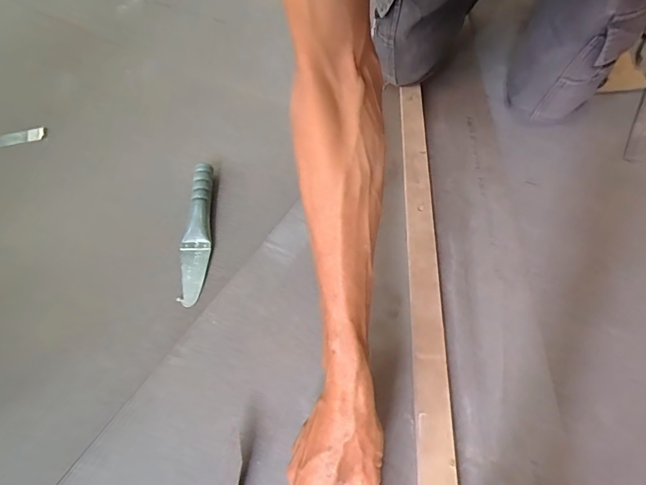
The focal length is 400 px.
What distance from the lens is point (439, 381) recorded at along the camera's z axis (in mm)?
394

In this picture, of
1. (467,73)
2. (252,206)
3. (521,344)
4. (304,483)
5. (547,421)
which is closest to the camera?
(304,483)

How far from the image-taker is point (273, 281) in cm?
49.0

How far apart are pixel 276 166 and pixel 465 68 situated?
1.321 ft

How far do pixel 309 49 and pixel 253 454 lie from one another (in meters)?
0.357

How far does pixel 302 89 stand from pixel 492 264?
1.079 feet

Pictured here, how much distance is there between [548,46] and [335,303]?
1.574ft

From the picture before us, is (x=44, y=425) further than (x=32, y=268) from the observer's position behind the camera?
No

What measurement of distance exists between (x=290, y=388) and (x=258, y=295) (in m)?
0.117

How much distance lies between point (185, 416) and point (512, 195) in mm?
494

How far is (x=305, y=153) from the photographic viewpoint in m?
0.313

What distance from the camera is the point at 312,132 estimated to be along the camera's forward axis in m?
0.306

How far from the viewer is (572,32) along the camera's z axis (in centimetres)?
48.8

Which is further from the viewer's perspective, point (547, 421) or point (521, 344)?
point (521, 344)

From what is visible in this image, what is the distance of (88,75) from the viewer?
94.1cm

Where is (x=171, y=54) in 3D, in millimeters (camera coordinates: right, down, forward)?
(-290, -360, 772)

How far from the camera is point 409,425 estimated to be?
1.285ft

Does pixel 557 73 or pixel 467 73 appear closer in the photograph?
pixel 557 73

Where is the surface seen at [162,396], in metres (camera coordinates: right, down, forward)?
(-0.161, 0.156, 0.408)

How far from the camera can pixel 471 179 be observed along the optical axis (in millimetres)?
568

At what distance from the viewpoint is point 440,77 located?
0.689m

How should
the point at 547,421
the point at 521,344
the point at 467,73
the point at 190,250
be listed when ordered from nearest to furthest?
the point at 547,421 → the point at 521,344 → the point at 190,250 → the point at 467,73

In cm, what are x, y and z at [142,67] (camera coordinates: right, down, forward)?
(-32.6, -31.7, 73.0)
